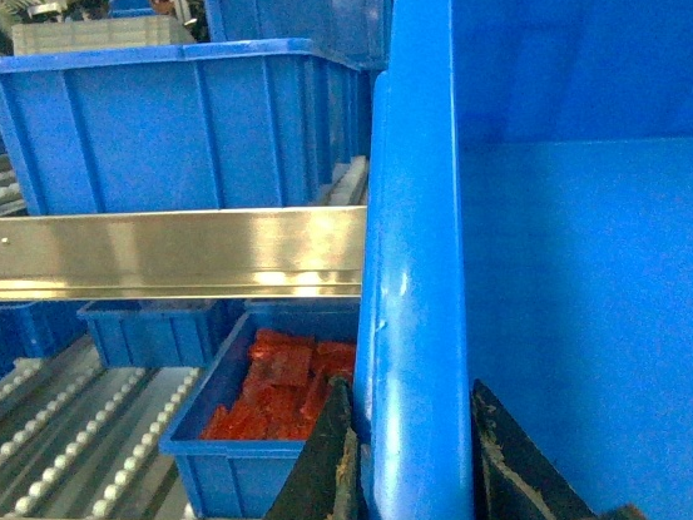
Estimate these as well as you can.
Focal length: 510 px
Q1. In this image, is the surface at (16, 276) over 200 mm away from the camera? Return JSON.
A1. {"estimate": true}

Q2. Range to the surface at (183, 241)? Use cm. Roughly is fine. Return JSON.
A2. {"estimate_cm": 55}

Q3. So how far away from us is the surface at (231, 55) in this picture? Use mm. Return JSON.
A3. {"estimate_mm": 476}

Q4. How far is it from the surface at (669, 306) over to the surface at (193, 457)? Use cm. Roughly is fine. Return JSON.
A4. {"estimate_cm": 75}

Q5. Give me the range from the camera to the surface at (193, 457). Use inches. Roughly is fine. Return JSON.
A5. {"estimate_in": 31}

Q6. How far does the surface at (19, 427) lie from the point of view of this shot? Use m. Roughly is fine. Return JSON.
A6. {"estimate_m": 1.14}

